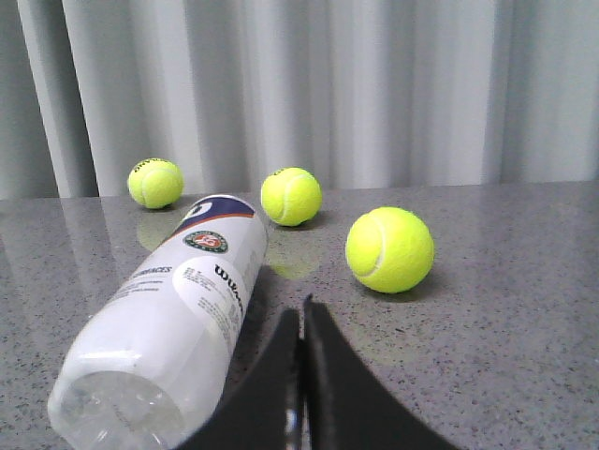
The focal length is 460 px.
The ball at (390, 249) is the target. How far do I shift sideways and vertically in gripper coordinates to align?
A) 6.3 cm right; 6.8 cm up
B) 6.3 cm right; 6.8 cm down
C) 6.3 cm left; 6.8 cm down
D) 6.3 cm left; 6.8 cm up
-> B)
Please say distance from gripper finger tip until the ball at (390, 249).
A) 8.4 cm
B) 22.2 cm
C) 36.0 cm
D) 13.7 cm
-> B)
